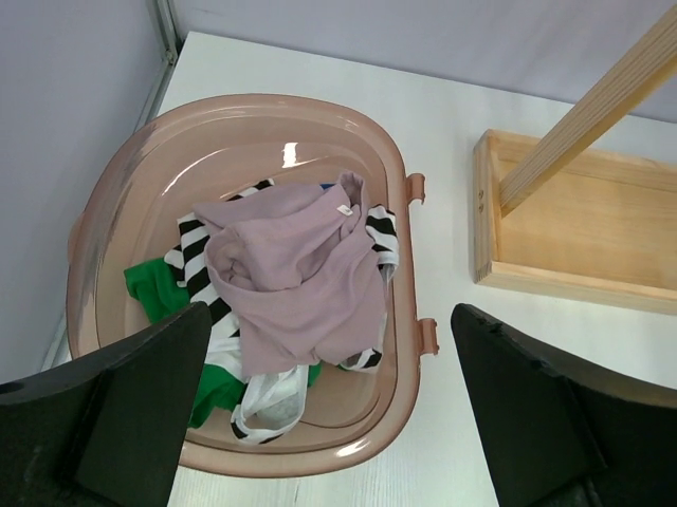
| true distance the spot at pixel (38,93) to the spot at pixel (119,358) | 46.6 centimetres. |
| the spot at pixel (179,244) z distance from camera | 48.4 centimetres. |
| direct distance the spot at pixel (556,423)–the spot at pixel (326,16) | 70.4 centimetres. |
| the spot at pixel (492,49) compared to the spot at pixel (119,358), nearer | The spot at pixel (119,358). |
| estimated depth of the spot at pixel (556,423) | 7.9 centimetres. |
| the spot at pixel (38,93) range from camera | 42.3 centimetres. |
